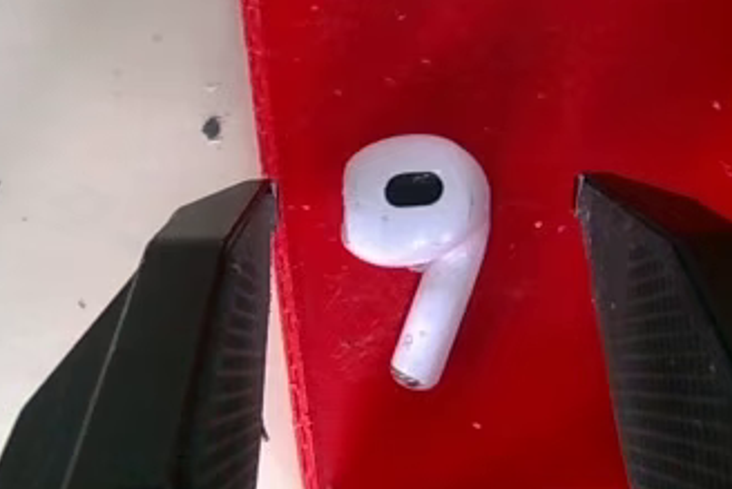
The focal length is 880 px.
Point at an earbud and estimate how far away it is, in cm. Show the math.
Position in the image: (418, 190)
Endpoints: (409, 387), (419, 137)
Span in pixels = √((419 - 409)² + (387 - 137)²) = 250 px
Physical span ≈ 3.7 cm
Distance from the camera = focal length × physical span / span in pixels = 880 × 3.7 / 250 = 13.0 cm
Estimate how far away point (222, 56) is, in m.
0.13
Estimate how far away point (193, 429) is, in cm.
6.1
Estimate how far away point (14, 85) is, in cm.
13.7
